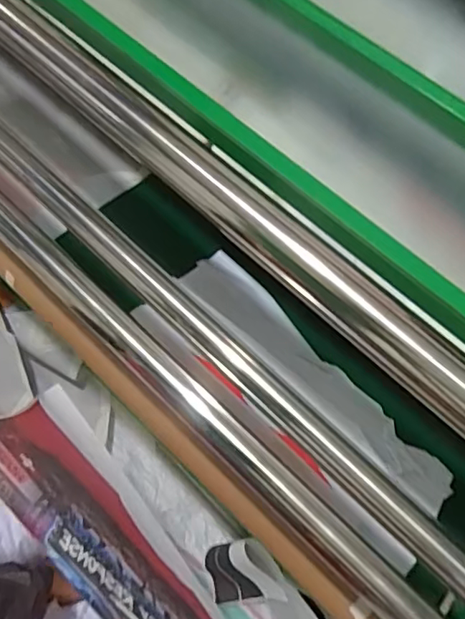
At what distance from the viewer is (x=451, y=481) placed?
3.470 feet

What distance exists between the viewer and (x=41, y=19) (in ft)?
2.675

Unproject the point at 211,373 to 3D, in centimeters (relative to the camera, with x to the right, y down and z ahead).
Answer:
(-2.7, 8.1, 74.7)

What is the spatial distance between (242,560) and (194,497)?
0.663 ft

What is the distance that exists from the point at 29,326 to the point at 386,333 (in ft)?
3.052

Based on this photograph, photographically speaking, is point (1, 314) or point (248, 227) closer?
point (248, 227)

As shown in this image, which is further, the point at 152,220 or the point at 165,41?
the point at 152,220

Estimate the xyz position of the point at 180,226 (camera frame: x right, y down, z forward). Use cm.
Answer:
(-11.6, -19.2, 128.0)

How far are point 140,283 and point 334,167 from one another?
545mm

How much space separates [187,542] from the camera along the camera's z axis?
1319 millimetres

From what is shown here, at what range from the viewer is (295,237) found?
714 millimetres

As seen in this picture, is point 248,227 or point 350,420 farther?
point 350,420

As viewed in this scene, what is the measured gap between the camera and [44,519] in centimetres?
54.7

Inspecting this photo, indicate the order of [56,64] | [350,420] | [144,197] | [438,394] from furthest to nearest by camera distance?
[144,197], [350,420], [56,64], [438,394]

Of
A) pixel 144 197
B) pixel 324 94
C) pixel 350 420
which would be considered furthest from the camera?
pixel 144 197

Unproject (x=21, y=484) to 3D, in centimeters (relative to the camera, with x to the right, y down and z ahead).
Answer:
(-20.4, 16.7, 56.2)

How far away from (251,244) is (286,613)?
0.829m

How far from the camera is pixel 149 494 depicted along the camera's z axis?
1.343 m

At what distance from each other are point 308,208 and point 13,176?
0.434 m

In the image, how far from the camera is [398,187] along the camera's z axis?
3.585 feet

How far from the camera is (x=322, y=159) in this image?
1.139 metres

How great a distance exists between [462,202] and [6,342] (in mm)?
1037

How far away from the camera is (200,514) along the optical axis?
4.336ft
